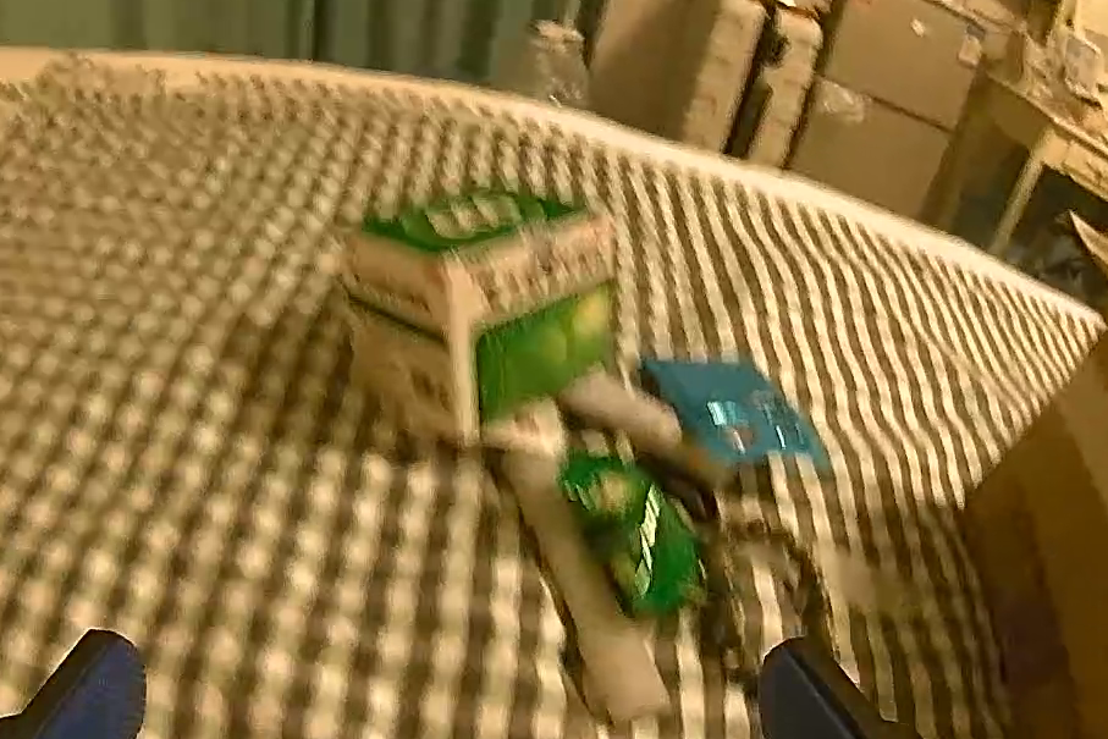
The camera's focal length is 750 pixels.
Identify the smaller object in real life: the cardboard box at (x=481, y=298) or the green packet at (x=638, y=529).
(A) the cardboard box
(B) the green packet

B

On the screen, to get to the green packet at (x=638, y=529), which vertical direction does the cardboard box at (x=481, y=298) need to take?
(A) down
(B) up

A

